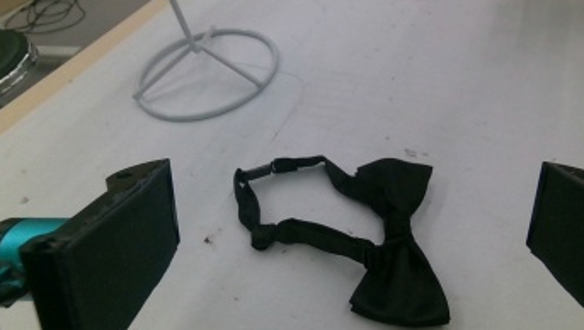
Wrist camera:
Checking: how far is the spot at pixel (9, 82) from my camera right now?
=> That's 91.5 centimetres.
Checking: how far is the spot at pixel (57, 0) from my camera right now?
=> That's 221.0 centimetres.
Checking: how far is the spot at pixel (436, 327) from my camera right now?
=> That's 18.1 centimetres.
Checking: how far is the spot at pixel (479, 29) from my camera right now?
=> That's 33.1 centimetres.
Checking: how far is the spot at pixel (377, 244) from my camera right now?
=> That's 21.5 centimetres.
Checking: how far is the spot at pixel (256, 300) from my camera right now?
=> That's 20.7 centimetres.
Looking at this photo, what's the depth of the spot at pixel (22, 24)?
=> I'd say 206.1 centimetres.
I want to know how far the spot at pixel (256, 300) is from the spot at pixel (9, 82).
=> They're about 100.1 centimetres apart.
